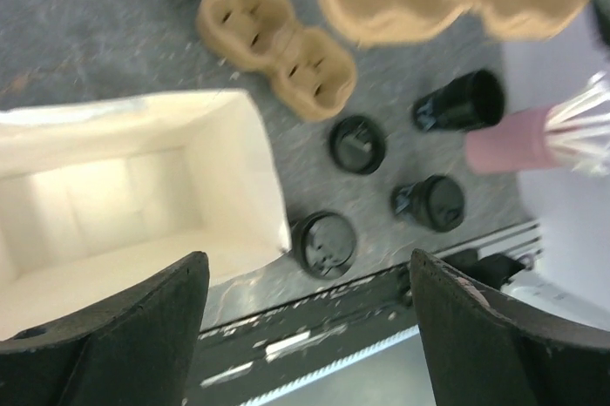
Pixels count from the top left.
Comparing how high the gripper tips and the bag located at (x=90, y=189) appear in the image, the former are lower.
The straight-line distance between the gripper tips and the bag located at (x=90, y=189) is 392 millimetres.
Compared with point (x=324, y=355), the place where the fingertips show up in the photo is higher.
